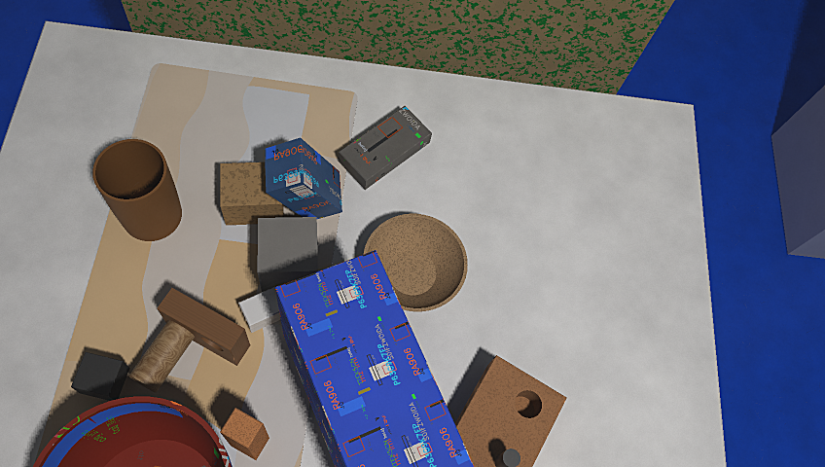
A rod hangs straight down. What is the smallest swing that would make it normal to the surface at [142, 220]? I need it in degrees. 89
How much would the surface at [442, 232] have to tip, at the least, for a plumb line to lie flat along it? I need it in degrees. 32
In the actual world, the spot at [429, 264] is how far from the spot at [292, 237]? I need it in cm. 13.1
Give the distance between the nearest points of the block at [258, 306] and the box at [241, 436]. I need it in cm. 7.7
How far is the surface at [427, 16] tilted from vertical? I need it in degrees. 0
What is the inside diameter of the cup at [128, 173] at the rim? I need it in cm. 5.3
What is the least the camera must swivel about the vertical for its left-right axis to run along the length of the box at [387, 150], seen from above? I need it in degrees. 42
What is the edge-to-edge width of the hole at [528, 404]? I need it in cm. 2.3
